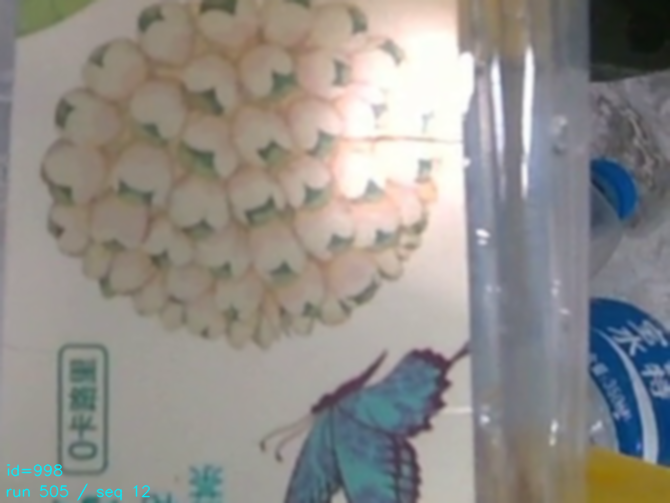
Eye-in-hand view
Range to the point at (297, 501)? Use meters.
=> roughly 0.058 meters
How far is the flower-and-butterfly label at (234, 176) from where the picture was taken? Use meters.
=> roughly 0.057 meters
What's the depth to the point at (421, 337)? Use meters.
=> roughly 0.060 meters
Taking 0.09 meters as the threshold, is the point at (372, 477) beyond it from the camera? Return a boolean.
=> false
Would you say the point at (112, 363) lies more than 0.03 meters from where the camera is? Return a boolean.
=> true
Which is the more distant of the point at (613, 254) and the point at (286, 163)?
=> the point at (613, 254)
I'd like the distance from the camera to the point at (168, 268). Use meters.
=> roughly 0.056 meters
